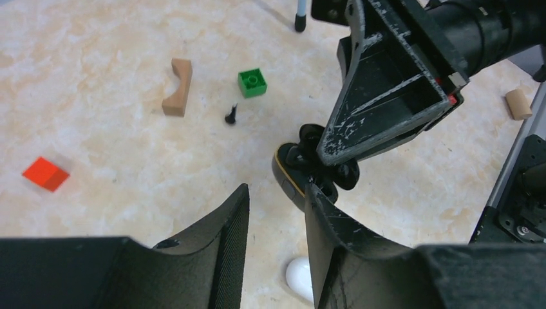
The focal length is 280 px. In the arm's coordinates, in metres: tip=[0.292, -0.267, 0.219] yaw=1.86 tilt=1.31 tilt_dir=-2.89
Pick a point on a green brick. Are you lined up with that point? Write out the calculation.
Green brick: pixel (253, 85)
Where the gripper would land, going straight down: (249, 241)
Gap right in the image ≈ -0.008 m
Gap up in the image ≈ 0.206 m
Image right, in the arm's axes = (cos(yaw), sin(yaw)) = (cos(1.86), sin(1.86)) = (-0.285, 0.958)
Image up, in the arm's axes = (-sin(yaw), cos(yaw)) = (-0.958, -0.285)
Move = gap right × image right + gap up × image up = -0.008 × (-0.285, 0.958) + 0.206 × (-0.958, -0.285) = (-0.195, -0.066) m
Goal = tip + move = (0.292, -0.267) + (-0.195, -0.066) = (0.097, -0.333) m
Distance to move = √((-0.195)² + (-0.066)²) = 0.206 m
Lined up (within 0.02 m)? 0.206 ≥ 0.02, so no
